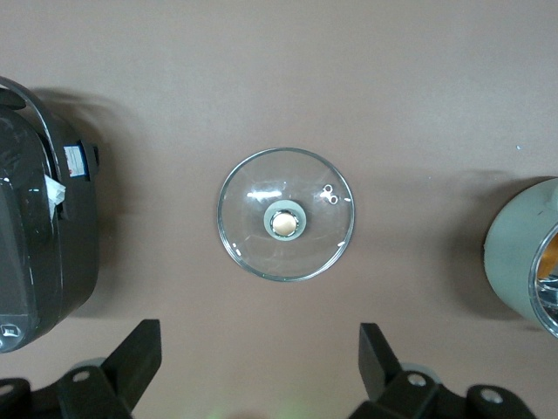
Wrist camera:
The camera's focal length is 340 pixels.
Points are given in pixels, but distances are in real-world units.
| the spot at pixel column 386, row 155–the spot at pixel column 215, row 392 distance | 0.57 m |
| the spot at pixel column 329, row 30 camera depth | 0.53 m |
| the spot at pixel column 368, row 108 distance from lens | 0.56 m |
| farther from camera (the spot at pixel column 71, row 225 vs the spot at pixel column 364, row 154) | The spot at pixel column 364, row 154 |
| camera range to the spot at pixel column 215, row 392 | 0.68 m |
